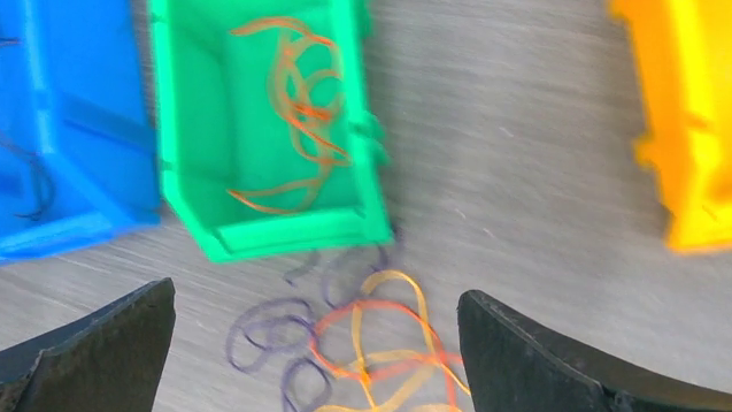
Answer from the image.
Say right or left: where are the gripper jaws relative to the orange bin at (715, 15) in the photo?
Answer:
Left.
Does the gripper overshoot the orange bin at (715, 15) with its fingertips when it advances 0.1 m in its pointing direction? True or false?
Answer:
False.
